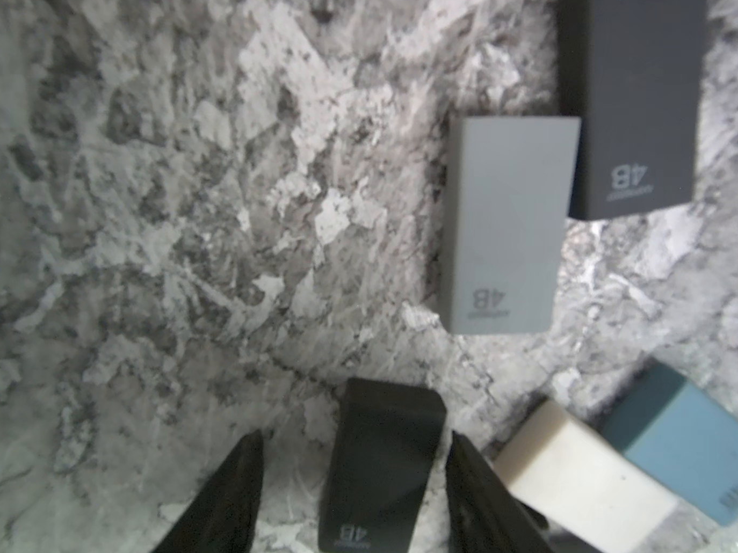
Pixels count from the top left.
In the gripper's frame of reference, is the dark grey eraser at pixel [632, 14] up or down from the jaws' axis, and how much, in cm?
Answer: Up 9.4 centimeters
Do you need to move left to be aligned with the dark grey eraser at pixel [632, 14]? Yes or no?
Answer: No
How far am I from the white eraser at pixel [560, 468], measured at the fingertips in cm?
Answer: 5.4 centimeters
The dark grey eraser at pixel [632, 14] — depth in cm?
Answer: 6.7 centimeters
